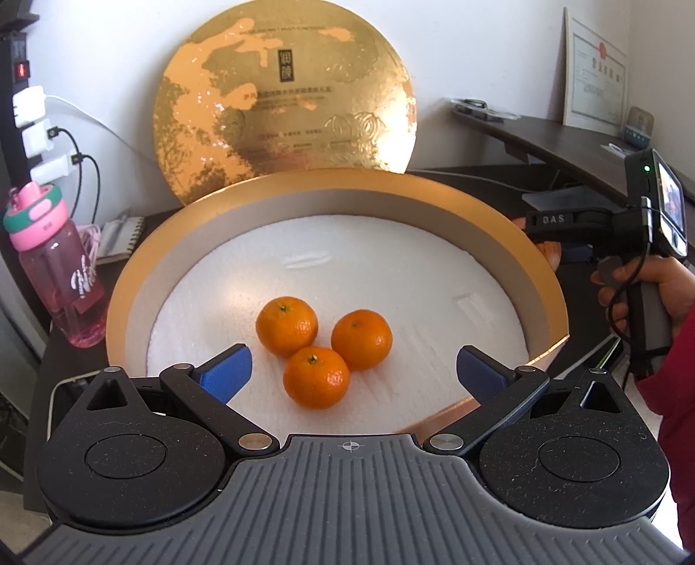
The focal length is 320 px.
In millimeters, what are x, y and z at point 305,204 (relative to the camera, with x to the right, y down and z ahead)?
(-62, -86, 395)

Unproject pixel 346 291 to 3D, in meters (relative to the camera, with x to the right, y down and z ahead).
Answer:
(-0.008, 0.017, 0.308)

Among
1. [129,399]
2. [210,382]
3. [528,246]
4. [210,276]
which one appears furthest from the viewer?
[210,276]

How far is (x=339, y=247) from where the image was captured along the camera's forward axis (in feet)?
1.19

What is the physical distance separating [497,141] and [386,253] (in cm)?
48.7

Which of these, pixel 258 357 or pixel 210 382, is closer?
pixel 210 382

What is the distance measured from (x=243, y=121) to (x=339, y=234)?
0.616 ft

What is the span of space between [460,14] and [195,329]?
2.134 feet

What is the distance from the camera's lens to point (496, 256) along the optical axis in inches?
12.50

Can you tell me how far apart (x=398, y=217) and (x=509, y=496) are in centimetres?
37.6

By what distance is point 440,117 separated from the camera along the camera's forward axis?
557 mm

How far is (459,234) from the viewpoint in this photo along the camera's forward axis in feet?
1.18

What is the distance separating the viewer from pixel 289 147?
38.3 centimetres

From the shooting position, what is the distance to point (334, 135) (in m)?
0.40

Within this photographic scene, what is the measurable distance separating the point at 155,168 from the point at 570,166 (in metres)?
0.60

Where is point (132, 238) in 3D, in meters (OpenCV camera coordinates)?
(-0.322, -0.051, 0.386)

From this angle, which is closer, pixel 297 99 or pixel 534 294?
pixel 534 294

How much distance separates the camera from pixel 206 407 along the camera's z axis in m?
0.07

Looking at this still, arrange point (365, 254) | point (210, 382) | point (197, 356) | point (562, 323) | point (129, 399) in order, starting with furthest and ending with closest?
point (365, 254) > point (197, 356) > point (562, 323) > point (210, 382) > point (129, 399)

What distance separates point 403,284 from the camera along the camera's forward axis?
31.8cm

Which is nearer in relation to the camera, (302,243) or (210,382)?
(210,382)

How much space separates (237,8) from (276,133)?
198 millimetres

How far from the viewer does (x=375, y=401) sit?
8.61 inches
